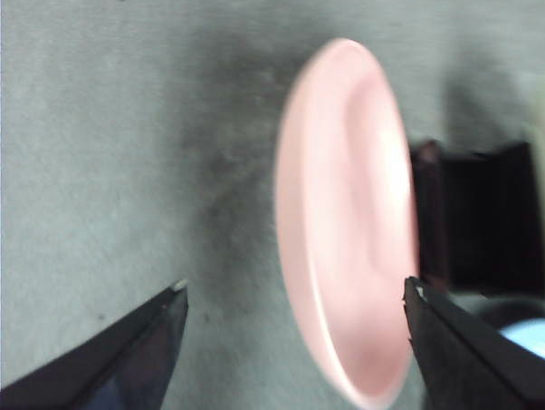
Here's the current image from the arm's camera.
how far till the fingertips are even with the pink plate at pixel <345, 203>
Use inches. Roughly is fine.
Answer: 6
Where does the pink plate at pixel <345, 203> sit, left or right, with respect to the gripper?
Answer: right
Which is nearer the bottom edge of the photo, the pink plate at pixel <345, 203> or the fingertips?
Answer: the fingertips
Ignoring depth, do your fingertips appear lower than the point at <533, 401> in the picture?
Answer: no
